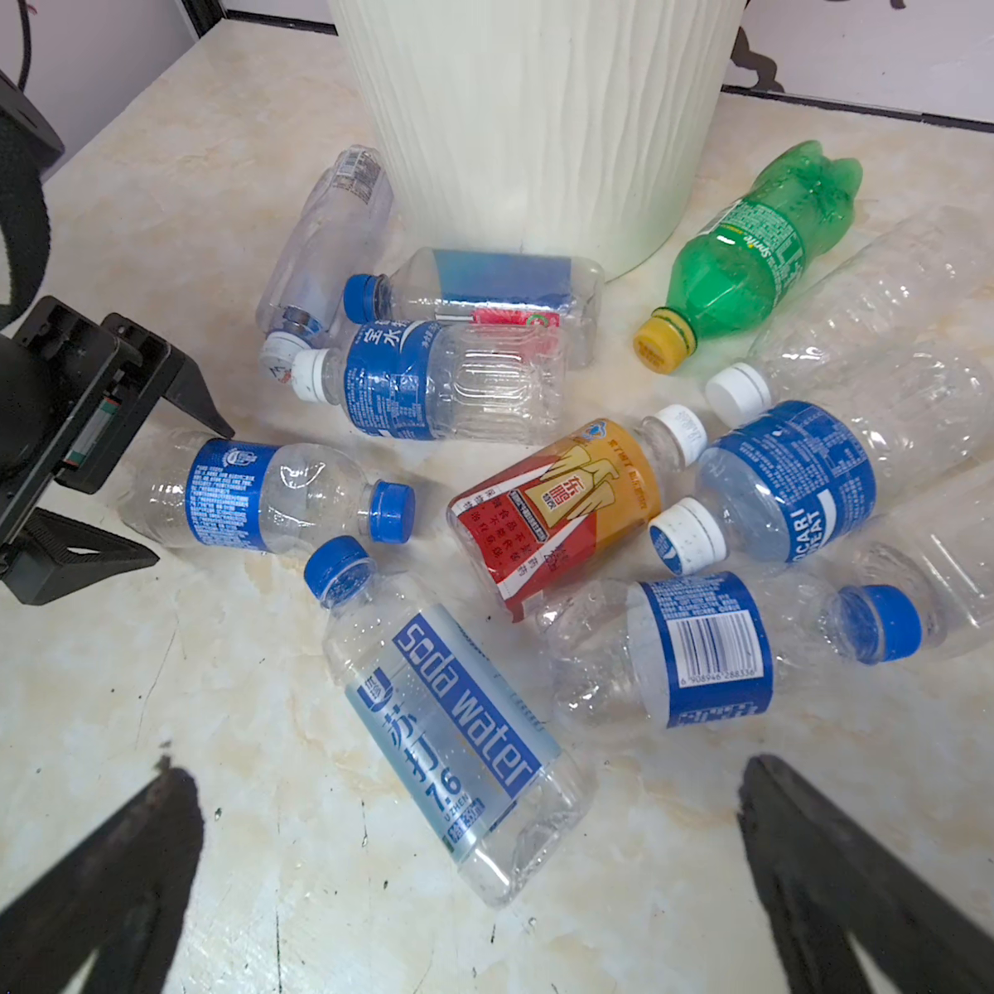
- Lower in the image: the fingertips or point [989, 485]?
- The fingertips are lower in the image.
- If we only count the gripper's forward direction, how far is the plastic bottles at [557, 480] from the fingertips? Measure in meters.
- Close to 0.168 m.
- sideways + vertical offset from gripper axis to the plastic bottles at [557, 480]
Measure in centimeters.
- You'd move 4.4 cm right and 3.2 cm down.
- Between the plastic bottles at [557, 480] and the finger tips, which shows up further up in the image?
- In the image, the plastic bottles at [557, 480] appears further up.
